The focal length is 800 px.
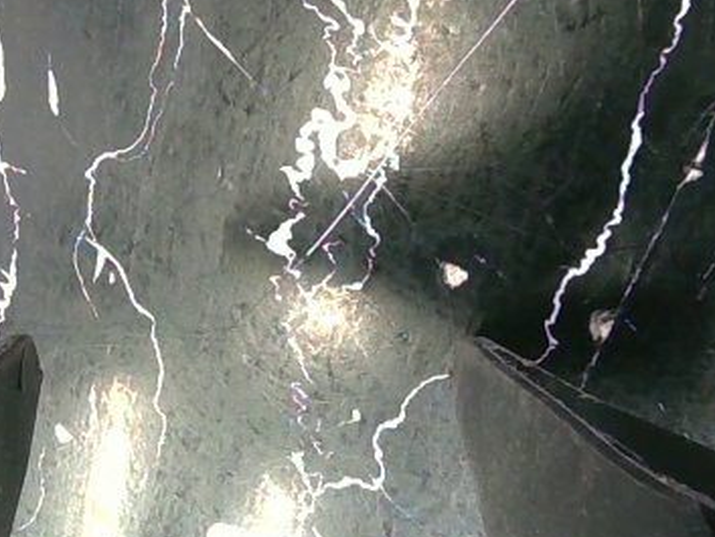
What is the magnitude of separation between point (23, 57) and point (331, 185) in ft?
0.277

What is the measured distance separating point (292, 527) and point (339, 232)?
76mm

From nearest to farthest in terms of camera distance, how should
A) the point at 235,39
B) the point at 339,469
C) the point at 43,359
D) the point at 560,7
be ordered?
the point at 560,7
the point at 235,39
the point at 339,469
the point at 43,359

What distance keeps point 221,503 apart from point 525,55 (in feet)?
0.420

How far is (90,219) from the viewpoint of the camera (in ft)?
0.610

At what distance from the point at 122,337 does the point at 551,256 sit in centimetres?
10.6

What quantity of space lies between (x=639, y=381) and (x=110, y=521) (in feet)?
0.484

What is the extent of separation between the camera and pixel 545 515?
0.109m

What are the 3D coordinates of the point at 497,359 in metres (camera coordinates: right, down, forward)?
(0.022, 0.015, 0.131)

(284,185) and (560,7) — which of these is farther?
(284,185)

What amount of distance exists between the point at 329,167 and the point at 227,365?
2.17 inches

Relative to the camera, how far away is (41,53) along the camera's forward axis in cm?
17.7

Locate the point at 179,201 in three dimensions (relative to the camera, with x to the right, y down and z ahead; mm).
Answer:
(-40, -15, 173)

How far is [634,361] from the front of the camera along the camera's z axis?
14.3 cm

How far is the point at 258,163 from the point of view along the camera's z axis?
0.162m

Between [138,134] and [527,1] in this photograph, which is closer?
[527,1]

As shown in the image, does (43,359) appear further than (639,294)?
Yes

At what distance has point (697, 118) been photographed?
0.128 meters

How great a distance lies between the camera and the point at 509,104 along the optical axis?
138 millimetres

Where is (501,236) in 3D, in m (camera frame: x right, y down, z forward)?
(0.025, -0.006, 0.146)

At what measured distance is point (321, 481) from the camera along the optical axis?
181 mm

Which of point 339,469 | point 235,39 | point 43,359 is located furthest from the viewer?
point 43,359

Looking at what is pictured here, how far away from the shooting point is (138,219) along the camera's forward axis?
0.590 feet
